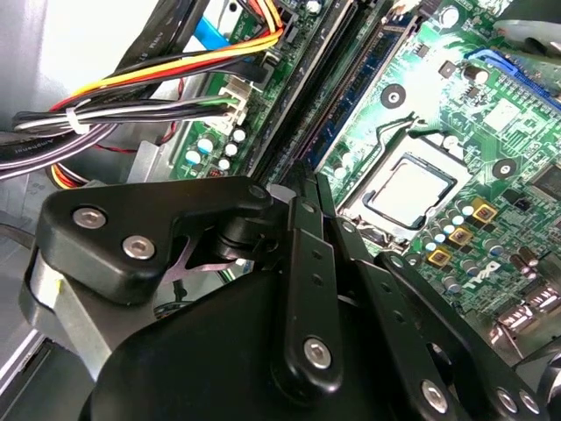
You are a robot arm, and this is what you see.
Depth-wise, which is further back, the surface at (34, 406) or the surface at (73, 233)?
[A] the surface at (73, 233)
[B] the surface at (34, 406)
B
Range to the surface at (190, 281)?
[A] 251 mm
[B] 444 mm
A
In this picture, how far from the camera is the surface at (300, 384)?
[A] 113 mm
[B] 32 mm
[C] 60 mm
C
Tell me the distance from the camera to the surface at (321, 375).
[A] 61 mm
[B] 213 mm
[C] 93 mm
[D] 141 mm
A
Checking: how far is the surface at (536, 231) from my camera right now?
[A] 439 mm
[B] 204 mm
B
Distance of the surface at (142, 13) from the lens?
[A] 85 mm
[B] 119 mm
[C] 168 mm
C
